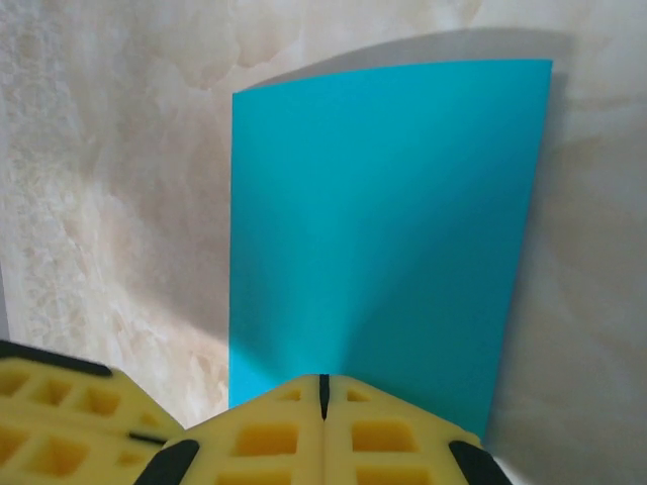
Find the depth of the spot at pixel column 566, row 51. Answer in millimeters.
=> about 69 mm
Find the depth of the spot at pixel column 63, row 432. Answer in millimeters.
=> about 91 mm
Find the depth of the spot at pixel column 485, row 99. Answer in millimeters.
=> about 77 mm
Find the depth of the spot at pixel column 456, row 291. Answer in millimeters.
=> about 87 mm
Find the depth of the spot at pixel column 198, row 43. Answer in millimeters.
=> about 142 mm
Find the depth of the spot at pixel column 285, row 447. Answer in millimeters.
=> about 72 mm
